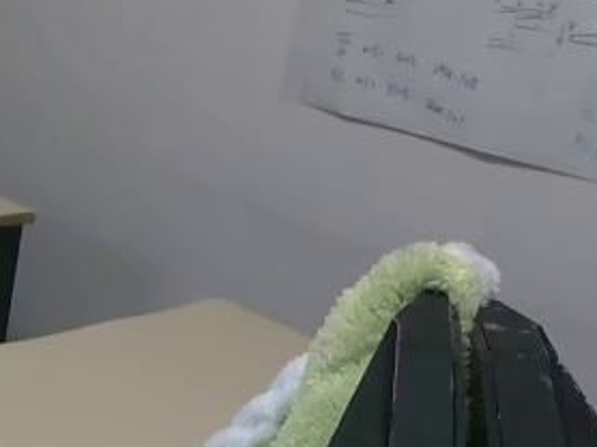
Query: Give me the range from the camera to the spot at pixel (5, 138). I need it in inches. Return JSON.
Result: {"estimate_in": 71.8}
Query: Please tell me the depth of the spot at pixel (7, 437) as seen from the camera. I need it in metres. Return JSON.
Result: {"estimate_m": 0.748}
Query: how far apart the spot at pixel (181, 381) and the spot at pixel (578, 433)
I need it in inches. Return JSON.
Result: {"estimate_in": 34.5}
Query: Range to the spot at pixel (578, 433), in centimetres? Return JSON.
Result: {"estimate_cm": 9.0}
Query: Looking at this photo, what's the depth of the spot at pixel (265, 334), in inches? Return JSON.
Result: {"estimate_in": 45.4}
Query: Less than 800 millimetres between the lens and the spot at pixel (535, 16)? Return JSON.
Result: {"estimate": false}
